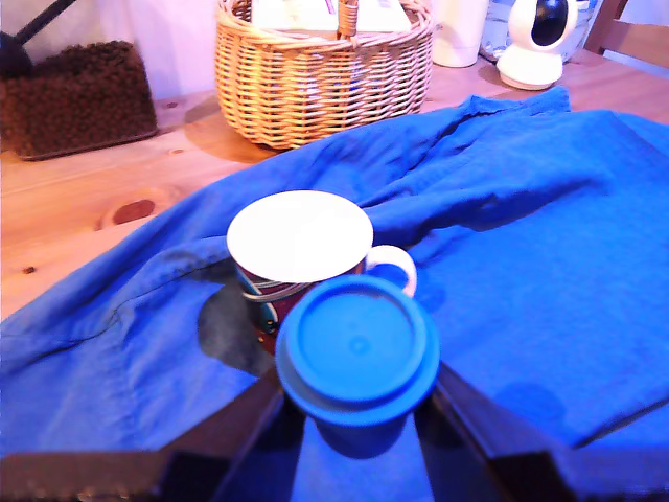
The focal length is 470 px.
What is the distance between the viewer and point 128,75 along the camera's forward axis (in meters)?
0.470

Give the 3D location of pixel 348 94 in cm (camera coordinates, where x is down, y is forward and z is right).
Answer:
(-14.5, 42.6, 1.0)

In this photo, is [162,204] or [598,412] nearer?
[598,412]

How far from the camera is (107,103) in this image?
0.472m

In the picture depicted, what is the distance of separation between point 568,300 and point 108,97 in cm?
45.3

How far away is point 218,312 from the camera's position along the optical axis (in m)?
0.312

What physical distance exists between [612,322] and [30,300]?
0.396 m

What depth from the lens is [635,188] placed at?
431 mm

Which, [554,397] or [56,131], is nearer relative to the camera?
[554,397]

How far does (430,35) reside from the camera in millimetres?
456

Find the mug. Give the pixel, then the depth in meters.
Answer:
[303,261], 0.247 meters

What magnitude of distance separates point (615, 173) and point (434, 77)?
0.988 ft

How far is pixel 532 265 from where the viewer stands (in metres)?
0.359

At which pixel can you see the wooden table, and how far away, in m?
(94, 229), 0.389 m

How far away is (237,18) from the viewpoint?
0.417 metres

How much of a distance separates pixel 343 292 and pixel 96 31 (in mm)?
524

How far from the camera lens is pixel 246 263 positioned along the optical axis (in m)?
0.244

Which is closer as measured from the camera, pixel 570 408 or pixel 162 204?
pixel 570 408

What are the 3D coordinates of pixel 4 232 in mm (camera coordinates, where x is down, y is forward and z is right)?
(-18, 385, -270)
